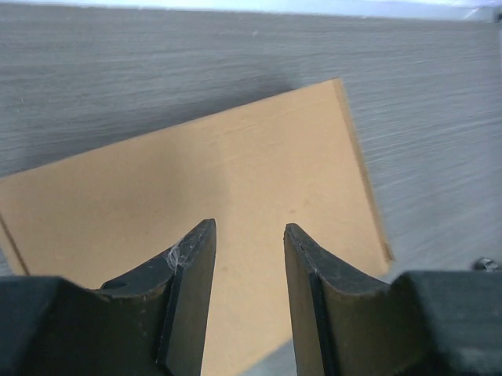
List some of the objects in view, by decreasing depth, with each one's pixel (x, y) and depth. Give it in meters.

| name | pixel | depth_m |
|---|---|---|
| small black object | [482, 264] | 0.447 |
| brown cardboard box | [256, 168] | 0.228 |

